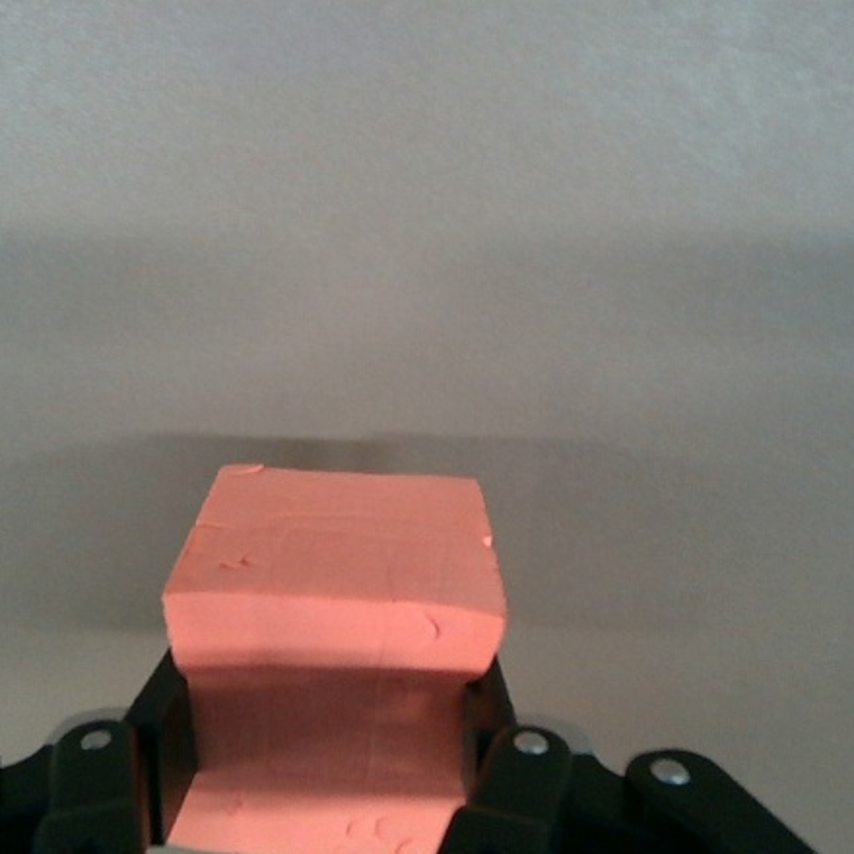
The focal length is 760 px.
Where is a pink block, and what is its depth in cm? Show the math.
Location: (332, 600)
Edges: (176, 656), (480, 674)
Apparent size = √((480 − 176)² + (674 − 656)²) = 305 px
Actual size ≈ 5.5 cm
Distance = focal length × actual size ÷ apparent size = 760 × 5.5 ÷ 305 = 13.7 cm
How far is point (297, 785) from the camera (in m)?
0.143
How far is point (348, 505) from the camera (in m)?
0.160
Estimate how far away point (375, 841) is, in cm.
14.7
